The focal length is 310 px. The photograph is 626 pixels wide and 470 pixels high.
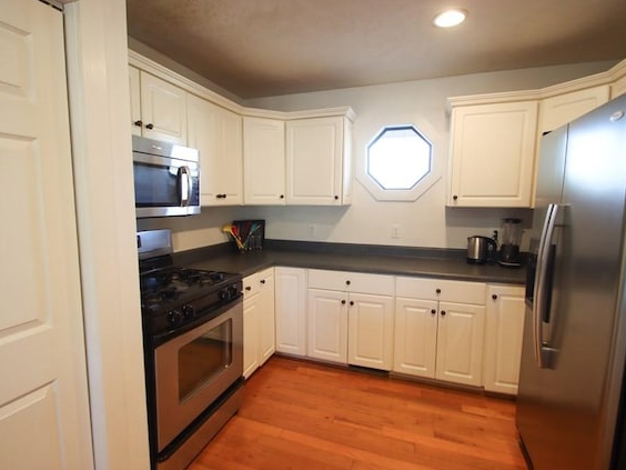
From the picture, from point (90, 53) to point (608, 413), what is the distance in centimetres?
212

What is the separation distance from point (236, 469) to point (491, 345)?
185cm

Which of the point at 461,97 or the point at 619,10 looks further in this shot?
the point at 461,97

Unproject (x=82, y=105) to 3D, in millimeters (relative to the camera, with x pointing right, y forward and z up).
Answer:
(-795, 1077, 449)

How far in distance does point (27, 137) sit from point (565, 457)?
2.28m

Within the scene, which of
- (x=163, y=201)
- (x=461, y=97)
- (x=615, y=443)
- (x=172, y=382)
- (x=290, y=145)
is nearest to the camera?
(x=615, y=443)

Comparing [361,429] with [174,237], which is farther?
[174,237]

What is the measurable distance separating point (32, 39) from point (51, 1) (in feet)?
0.51

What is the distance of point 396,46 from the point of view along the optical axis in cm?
213

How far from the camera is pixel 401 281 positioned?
7.84 ft

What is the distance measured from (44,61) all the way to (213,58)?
1571 mm

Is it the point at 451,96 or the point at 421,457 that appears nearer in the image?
the point at 421,457

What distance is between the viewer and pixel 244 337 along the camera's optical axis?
231cm

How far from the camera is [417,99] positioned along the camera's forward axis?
2.75m

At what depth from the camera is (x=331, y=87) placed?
2929 millimetres

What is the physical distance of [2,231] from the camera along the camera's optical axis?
0.94 m

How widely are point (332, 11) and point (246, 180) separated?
1.49 m

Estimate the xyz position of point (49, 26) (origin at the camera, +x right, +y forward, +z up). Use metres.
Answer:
(-0.87, 1.03, 0.69)

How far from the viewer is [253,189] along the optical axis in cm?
284

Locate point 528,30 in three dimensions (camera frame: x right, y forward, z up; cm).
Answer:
(135, 191, 127)

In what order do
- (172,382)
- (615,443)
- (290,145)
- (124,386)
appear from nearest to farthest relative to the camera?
(615,443)
(124,386)
(172,382)
(290,145)

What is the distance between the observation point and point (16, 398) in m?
0.99

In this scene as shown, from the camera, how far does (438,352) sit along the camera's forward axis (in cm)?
235
